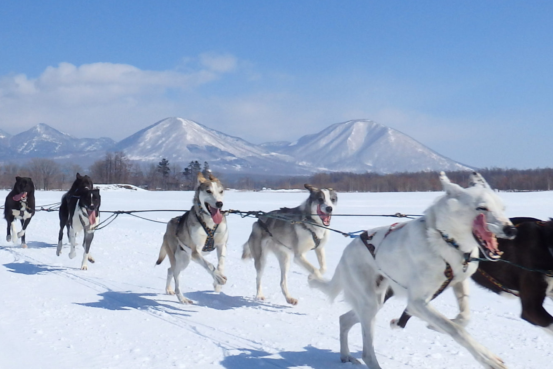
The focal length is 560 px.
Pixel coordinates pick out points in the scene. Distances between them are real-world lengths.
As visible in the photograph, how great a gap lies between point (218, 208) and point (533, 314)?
4420 millimetres

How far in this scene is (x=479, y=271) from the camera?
16.1 feet

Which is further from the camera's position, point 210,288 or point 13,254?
point 13,254

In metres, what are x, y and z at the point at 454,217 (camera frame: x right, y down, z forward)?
(1.26, 0.23, 4.05)

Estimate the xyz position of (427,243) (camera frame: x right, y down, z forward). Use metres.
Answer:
(1.10, 0.43, 4.20)

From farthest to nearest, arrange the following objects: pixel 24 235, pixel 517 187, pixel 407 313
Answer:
pixel 517 187
pixel 24 235
pixel 407 313

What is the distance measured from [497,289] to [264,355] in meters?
2.12

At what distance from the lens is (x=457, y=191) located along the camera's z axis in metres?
4.11

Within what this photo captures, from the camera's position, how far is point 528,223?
482 centimetres

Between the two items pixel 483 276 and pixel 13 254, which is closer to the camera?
pixel 483 276

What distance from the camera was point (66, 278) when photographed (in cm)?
900

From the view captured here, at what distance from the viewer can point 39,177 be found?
240ft

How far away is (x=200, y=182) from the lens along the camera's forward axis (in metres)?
7.97

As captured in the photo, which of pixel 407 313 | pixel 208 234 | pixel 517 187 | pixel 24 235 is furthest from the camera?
pixel 517 187

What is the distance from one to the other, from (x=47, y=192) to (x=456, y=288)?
50.5m

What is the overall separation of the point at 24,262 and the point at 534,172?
68.1 metres

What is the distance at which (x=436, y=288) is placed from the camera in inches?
166

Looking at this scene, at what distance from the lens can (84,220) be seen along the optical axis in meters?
10.6

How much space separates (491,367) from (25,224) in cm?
1185

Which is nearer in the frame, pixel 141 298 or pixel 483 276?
pixel 483 276

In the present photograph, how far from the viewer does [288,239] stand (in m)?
7.79

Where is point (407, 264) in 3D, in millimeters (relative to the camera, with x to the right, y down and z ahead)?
(983, 597, 4312)

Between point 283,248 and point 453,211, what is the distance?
4.07 meters
